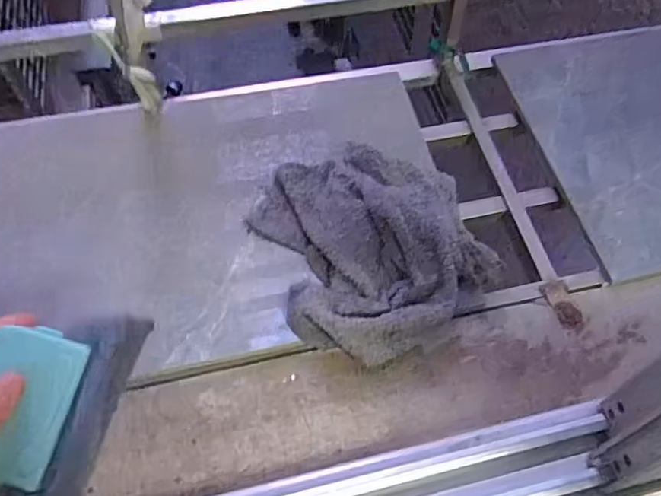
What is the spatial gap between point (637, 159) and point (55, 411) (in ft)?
1.956

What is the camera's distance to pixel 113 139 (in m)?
0.647

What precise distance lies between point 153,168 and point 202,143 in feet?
0.189

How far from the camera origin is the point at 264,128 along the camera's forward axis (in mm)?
644

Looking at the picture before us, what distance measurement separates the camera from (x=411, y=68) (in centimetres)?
72.8

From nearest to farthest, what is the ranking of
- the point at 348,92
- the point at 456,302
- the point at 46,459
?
1. the point at 46,459
2. the point at 456,302
3. the point at 348,92

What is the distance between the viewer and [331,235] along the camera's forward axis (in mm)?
543

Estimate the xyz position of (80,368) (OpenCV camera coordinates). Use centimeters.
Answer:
(-13.9, 6.7, 33.8)

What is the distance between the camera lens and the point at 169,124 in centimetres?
65.5

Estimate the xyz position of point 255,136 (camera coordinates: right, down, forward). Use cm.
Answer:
(-7.9, -11.9, 63.7)

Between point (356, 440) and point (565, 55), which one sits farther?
point (565, 55)

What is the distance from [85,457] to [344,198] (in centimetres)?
31.3

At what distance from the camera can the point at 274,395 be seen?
49.1cm

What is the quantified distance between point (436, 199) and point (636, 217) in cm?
21.1

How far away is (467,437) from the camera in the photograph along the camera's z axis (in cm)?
44.0

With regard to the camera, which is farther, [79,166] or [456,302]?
[79,166]

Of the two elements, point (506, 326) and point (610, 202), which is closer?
point (506, 326)

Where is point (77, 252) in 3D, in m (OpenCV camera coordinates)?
(-0.237, 0.004, 0.570)

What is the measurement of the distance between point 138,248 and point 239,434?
0.677 ft

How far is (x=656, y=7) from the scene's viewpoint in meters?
0.786

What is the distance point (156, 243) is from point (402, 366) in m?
0.258

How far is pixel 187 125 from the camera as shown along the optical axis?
2.144ft

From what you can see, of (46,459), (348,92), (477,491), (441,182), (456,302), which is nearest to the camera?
(46,459)
